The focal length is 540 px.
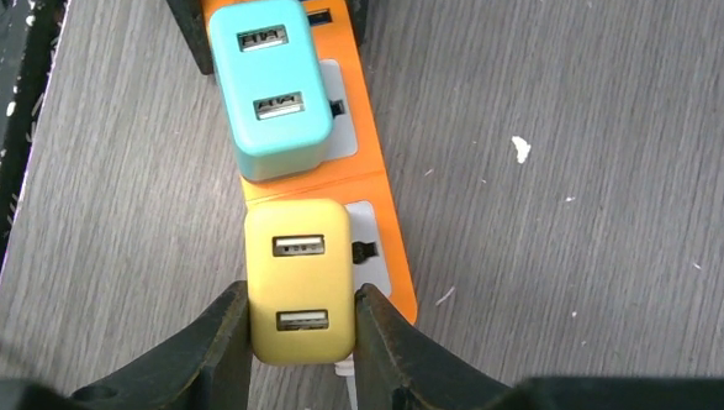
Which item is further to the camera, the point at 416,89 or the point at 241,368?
the point at 416,89

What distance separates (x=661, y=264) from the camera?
217 millimetres

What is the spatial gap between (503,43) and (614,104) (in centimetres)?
4.9

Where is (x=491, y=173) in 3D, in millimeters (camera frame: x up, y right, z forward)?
(12, 50, 215)

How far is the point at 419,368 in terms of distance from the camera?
0.09m

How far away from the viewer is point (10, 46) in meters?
0.20

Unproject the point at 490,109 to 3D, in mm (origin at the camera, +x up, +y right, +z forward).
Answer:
(37, 50, 217)

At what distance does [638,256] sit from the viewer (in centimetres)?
21.7

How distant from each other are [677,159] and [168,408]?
219 millimetres

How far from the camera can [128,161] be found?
20.6 centimetres

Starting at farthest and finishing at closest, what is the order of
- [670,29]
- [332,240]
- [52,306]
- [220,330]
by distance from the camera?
[670,29]
[52,306]
[332,240]
[220,330]

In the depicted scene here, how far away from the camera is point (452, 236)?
0.697ft

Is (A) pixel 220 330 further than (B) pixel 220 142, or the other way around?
(B) pixel 220 142

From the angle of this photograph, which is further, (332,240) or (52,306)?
(52,306)

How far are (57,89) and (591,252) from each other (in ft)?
0.73

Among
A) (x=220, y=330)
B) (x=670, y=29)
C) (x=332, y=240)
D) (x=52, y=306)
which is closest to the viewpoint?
(x=220, y=330)

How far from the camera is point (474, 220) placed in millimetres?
214

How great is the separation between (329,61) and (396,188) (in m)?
0.06

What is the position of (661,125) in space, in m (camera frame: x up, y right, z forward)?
(0.031, 0.116, 0.221)

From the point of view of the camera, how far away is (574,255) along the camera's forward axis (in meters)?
0.21

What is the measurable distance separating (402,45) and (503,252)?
9.1cm

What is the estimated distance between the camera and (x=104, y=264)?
0.20m
